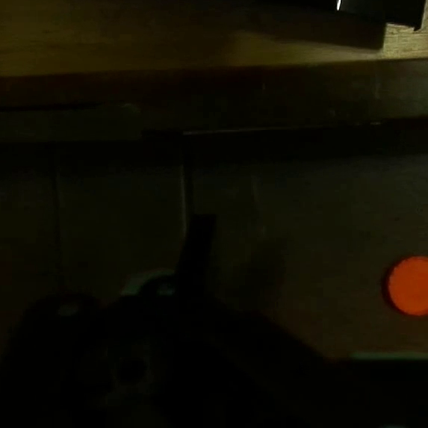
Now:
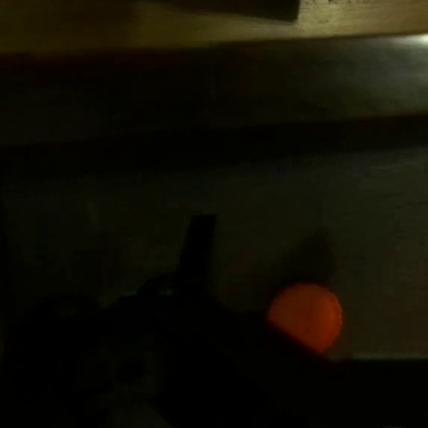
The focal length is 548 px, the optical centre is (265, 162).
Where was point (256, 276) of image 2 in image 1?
[377, 249]
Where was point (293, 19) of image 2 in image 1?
[378, 48]
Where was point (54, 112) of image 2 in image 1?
[275, 105]
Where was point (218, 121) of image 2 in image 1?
[381, 114]
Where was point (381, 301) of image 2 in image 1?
out of view
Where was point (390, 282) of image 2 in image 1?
out of view
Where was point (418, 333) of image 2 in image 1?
out of view
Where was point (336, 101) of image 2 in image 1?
out of view
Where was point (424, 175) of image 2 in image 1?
out of view
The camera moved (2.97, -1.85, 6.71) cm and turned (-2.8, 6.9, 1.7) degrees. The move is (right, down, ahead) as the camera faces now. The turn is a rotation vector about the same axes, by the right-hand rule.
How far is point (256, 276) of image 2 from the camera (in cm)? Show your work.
Match in image 1: (377, 249)
Lens distortion: small
Without the rotation = (377, 249) rotated by (2.8, -6.9, -1.7) degrees = (311, 218)
Shift in y = 218 - 276 = -58 px
Pixels from centre = 218 - 162 = 56 px
Depth = (focal length * move down - pixels from centre * move ahead) / shift = (548 * (-1.85) - 56 * 6.71) / (-58) = (-1013.8 - 375.76) / (-58) = -1389.56 / (-58) = 24.0 cm
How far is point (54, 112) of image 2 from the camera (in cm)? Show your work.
Match in image 1: (275, 105)
Lens distortion: small
Without the rotation = (275, 105) rotated by (2.8, -6.9, -1.7) degrees = (207, 78)
Shift in x = 207 - 54 = 153 px
Pixels from centre = 207 - 265 = -58 px
Depth = (focal length * move right - pixels from centre * move ahead) / shift = (548 * 2.97 - (-58) * 6.71) / 153 = (1627.56 - (-389.18)) / 153 = 2016.74 / 153 = 13.2 cm
